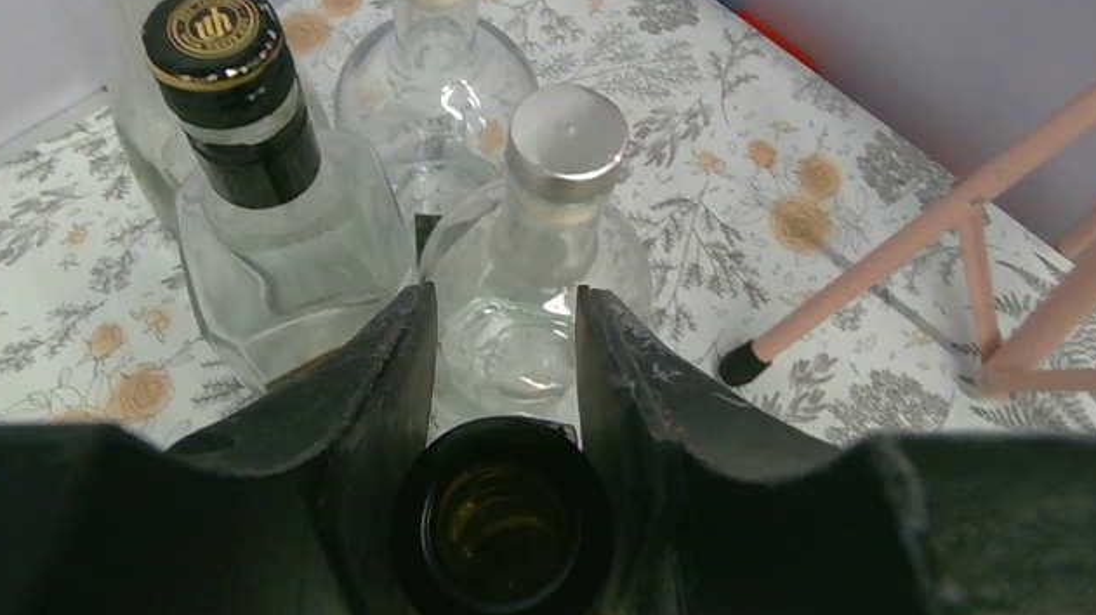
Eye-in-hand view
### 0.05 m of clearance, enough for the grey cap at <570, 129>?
Yes.

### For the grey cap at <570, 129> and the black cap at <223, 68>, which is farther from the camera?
grey cap

